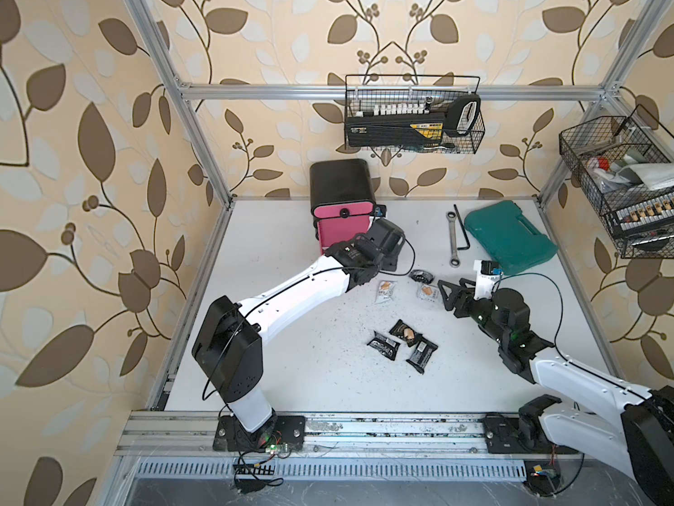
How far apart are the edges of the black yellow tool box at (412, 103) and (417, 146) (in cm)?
10.9
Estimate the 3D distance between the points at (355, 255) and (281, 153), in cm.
65.7
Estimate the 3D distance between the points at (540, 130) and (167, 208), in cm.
112.7
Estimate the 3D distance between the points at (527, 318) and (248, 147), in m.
0.943
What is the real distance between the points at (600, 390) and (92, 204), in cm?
95.8
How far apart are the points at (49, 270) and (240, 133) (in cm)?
63.1
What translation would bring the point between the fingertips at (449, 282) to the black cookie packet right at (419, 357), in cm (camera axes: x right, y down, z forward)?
-7.5, 19.2, 0.0
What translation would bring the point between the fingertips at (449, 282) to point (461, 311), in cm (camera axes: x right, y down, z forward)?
0.3, 5.2, -9.6
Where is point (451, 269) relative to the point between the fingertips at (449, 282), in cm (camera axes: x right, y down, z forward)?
5.5, -1.1, 19.0
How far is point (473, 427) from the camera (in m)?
0.769
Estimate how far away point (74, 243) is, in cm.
63.1
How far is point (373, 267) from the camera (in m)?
0.619
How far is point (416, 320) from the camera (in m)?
0.937
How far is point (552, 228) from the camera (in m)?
1.200
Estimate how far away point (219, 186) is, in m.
1.200
